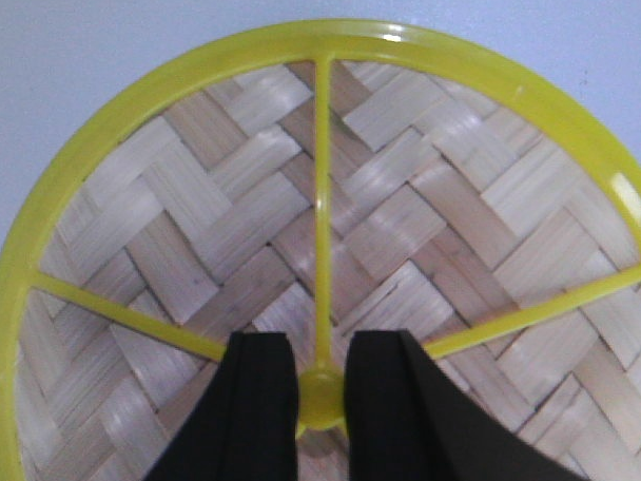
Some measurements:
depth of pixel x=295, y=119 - 15.3 centimetres
